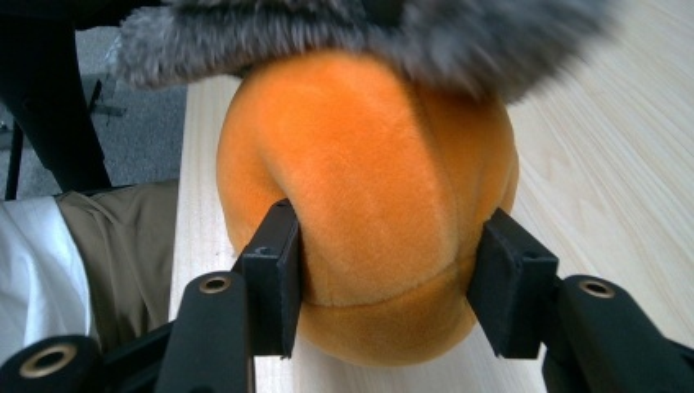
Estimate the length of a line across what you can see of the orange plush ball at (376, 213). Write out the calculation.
True span ≈ 7.2 cm
Opposite edges: (218, 163), (475, 245)
Apparent span = √((475 - 218)² + (245 - 163)²) = 270 px
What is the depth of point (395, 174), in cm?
7.5
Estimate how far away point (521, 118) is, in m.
0.272
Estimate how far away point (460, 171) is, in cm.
8.0
